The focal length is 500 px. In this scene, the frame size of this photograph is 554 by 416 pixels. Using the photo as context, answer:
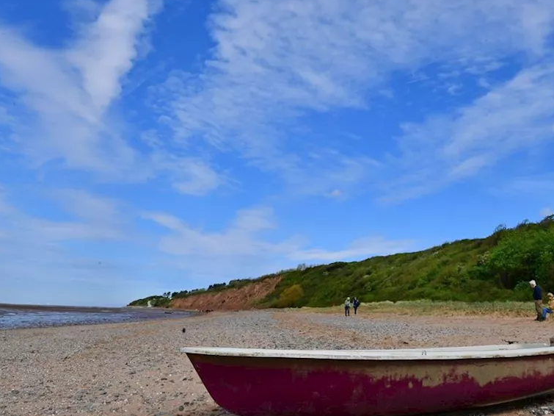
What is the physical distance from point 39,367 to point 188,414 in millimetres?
8088

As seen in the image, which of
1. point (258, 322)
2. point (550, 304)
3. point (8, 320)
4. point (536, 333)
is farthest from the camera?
point (8, 320)

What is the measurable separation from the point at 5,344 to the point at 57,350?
5082 mm

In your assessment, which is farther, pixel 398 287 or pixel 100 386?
pixel 398 287

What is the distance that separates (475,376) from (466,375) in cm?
16

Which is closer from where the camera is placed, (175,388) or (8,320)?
(175,388)

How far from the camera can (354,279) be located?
6938 centimetres

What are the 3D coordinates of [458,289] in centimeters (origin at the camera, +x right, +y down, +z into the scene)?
(1688, 757, 4516)

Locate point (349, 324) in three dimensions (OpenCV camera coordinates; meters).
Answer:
(3.89, 6.12, 26.42)

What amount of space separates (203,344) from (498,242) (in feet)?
150

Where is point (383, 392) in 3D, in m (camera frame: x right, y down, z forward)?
(1.36, 2.34, 6.33)

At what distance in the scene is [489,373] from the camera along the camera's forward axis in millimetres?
6575

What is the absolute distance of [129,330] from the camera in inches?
1161

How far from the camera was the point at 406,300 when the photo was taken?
47.7m

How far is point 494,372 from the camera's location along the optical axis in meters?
6.61

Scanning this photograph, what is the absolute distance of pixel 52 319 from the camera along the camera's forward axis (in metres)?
49.9

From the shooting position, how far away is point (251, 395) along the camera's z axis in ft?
21.4

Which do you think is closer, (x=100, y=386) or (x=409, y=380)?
(x=409, y=380)

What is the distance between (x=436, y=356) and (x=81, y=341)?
19.1 metres

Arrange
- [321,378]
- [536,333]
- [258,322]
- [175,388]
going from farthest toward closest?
[258,322]
[536,333]
[175,388]
[321,378]

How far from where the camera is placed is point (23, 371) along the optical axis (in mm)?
13949

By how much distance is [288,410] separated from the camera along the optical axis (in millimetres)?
6492

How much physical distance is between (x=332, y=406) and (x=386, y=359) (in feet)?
2.99
